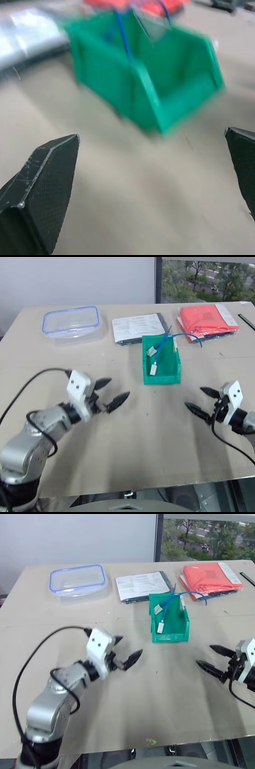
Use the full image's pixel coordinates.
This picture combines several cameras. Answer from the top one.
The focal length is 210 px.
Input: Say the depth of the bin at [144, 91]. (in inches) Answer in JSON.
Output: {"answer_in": 6.7}
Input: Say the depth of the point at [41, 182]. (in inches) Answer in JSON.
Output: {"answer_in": 2.5}
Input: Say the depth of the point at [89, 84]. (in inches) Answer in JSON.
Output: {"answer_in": 9.7}
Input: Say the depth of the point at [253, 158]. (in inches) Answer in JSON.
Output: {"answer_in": 3.0}
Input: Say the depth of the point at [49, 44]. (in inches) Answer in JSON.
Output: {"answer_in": 11.2}
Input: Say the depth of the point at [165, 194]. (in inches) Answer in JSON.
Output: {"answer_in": 6.5}
